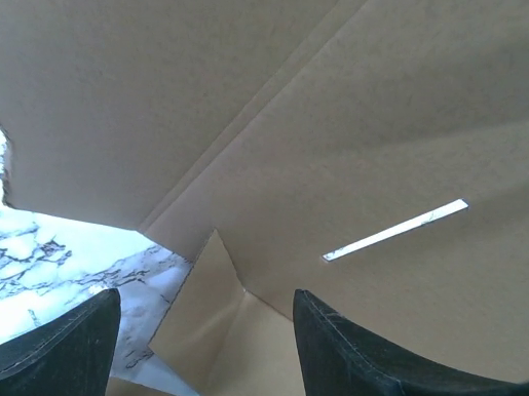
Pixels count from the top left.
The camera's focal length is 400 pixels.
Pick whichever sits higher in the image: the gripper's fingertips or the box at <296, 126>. the box at <296, 126>
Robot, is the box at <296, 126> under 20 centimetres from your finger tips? yes
